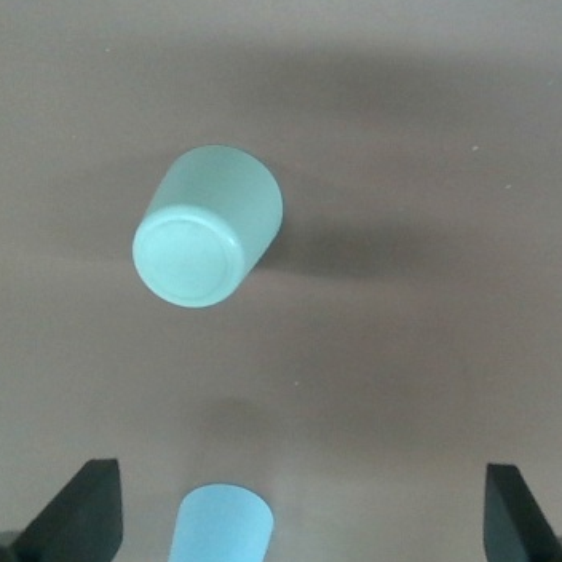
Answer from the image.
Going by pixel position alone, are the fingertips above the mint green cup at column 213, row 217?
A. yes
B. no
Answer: B.
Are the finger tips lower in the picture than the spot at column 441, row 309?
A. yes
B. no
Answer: A.
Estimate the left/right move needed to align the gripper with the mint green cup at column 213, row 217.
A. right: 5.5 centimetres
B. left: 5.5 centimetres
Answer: B.
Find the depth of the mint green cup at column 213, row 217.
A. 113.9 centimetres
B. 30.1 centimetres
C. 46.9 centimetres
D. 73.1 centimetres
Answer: B.
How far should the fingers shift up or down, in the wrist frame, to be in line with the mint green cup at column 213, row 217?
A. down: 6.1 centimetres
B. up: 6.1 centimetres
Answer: B.
